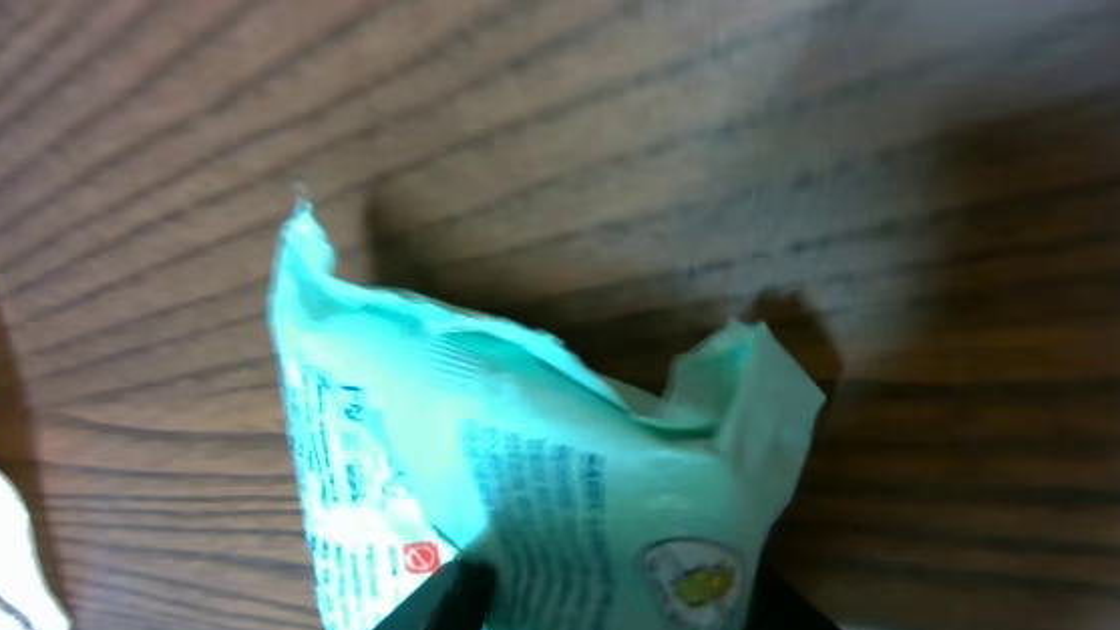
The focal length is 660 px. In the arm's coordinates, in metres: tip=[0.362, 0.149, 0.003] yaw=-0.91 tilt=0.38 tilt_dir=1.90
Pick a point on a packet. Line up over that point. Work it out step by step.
Packet: at (487, 453)
Going straight down, the gripper lands at: (616, 598)
Offset right in the picture ≈ -0.014 m
Offset up in the picture ≈ 0.026 m
Picture right, in the arm's axes = (cos(yaw), sin(yaw)) = (cos(-0.91), sin(-0.91)) = (0.614, -0.790)
Picture up, in the arm's axes = (-sin(yaw), cos(yaw)) = (0.790, 0.614)
Move = offset right · picture right + offset up · picture up = -0.014 · (0.614, -0.790) + 0.026 · (0.790, 0.614) = (0.012, 0.027) m
Target = tip + move = (0.362, 0.149) + (0.012, 0.027) = (0.374, 0.176) m
Length of the move = √(0.012² + 0.027²) = 0.030 m
Lined up to begin with (within 0.02 m)? 0.030 ≥ 0.02, so no
